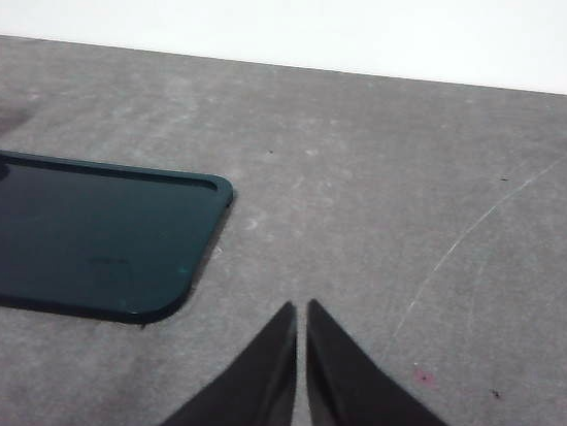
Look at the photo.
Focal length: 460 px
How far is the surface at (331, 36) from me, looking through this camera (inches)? 26.0
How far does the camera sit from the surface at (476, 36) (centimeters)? 62.9
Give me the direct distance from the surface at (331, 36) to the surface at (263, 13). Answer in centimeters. 10.2
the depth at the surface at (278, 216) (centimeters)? 36.6
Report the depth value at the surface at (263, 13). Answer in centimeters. 65.9
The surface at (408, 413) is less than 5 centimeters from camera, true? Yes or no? No.
